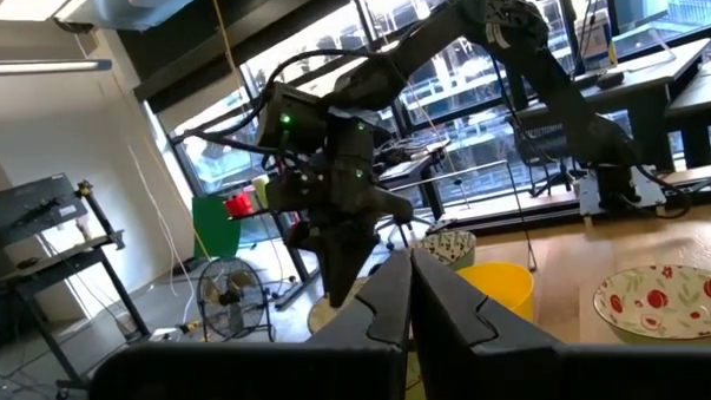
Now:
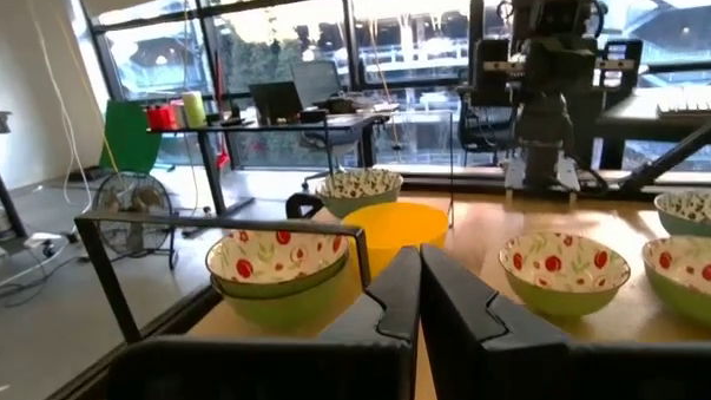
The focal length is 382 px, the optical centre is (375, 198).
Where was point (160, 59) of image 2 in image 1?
[226, 148]
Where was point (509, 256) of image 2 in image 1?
[606, 300]
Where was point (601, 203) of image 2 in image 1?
[697, 210]
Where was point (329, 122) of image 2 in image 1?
[387, 174]
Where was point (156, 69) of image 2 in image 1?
[224, 158]
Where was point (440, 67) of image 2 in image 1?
[481, 86]
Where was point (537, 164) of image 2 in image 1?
[610, 184]
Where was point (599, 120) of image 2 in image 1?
[669, 113]
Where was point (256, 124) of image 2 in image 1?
hidden
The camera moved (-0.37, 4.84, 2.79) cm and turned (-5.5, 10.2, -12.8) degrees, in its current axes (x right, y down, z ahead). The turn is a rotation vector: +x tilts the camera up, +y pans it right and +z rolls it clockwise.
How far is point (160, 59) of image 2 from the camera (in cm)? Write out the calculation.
Match in image 1: (226, 148)
Lens distortion: small
Corrected for the turn = (226, 148) rotated by (5.5, -10.2, 12.8) degrees = (158, 60)
Shift in x = 158 − 160 = -2 px, too small to triangulate
Depth ≈ 377.0 cm
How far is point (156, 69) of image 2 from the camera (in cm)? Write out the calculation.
Match in image 1: (224, 158)
Lens distortion: small
Corrected for the turn = (224, 158) rotated by (5.5, -10.2, 12.8) degrees = (154, 71)
Shift in x = 154 − 156 = -2 px, too small to triangulate
Depth ≈ 381.8 cm
